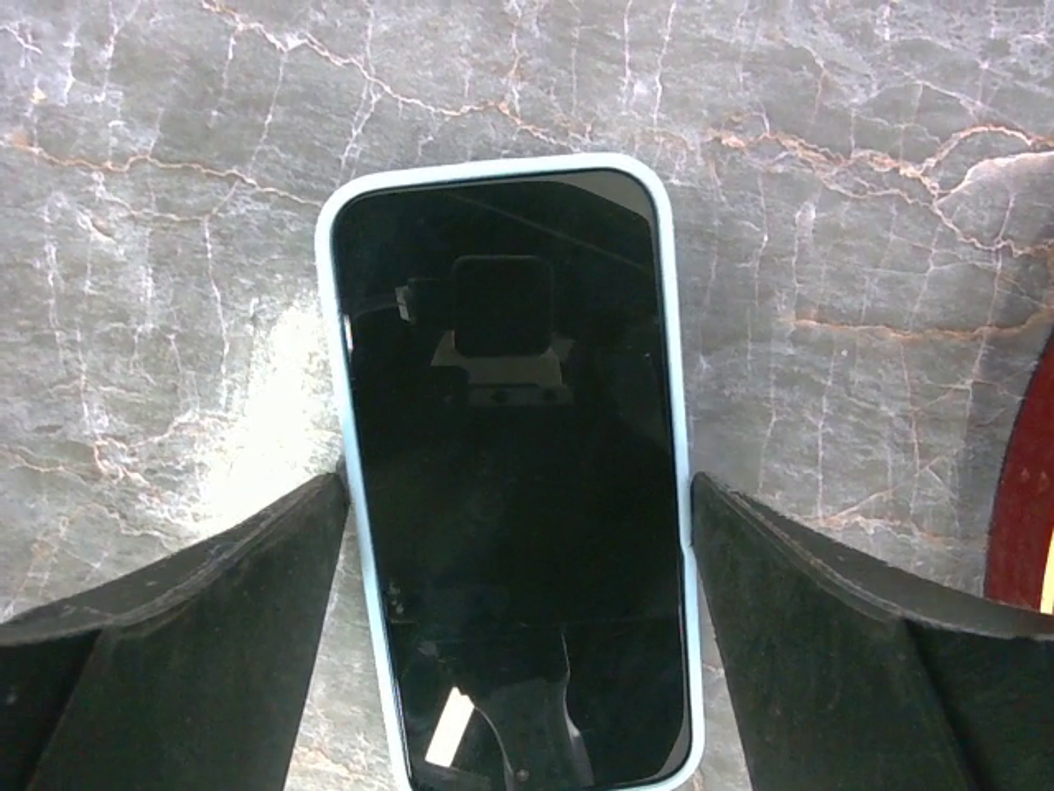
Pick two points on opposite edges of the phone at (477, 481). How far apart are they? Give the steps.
Real span ~ 7.7 cm
Endpoints: (353, 491), (687, 466)
Span in the image = sqrt((687 - 353)**2 + (491 - 466)**2) = 335 px
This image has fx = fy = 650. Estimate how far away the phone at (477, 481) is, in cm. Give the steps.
Distance from the camera = focal length * real span / span in the image = 650 * 7.7 / 335 = 14.9 cm
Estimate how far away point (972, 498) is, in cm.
16.1
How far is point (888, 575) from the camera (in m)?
0.086
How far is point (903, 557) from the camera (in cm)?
16.3
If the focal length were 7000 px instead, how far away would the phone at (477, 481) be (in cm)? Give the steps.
Distance from the camera = focal length * real span / span in the image = 7000 * 7.7 / 335 = 160.9 cm
